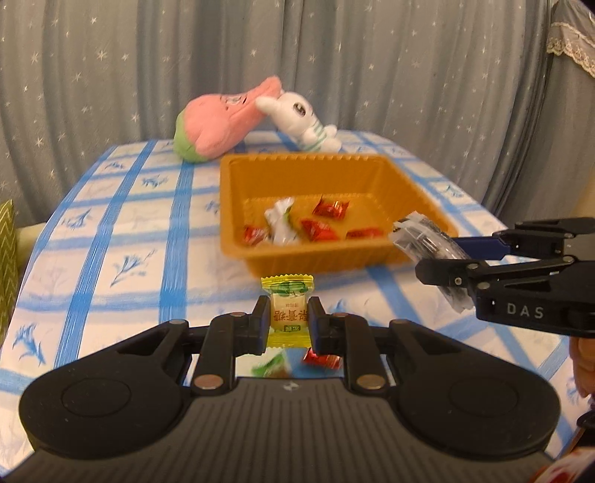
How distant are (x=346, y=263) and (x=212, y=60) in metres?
0.70

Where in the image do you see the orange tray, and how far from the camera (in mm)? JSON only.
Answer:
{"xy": [308, 256], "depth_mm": 275}

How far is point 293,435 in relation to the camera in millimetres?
44

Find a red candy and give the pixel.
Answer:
(321, 359)

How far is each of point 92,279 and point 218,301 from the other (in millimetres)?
163

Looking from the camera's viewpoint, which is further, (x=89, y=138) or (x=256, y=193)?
(x=89, y=138)

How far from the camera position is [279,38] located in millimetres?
582

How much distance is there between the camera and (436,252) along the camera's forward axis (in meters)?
0.18

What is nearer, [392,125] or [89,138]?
[89,138]

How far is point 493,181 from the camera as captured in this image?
111.1 cm

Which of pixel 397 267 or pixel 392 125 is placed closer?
pixel 397 267

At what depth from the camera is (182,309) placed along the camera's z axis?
10.10 inches

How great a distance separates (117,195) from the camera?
0.41 meters

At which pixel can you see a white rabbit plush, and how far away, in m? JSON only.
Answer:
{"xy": [301, 123], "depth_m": 0.501}

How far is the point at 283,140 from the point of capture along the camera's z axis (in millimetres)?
666

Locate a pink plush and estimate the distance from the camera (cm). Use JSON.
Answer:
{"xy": [219, 123], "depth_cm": 46.9}

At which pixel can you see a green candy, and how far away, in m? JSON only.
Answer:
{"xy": [271, 365], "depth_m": 0.206}

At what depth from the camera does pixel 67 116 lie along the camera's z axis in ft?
1.80

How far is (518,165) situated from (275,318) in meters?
1.53

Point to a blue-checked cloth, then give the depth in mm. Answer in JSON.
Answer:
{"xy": [111, 260], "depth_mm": 296}

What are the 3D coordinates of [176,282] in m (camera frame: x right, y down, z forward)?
(-0.125, 0.052, 0.284)

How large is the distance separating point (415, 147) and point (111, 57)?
1.02m

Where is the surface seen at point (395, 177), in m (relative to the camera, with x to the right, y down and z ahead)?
(0.163, -0.091, 0.404)
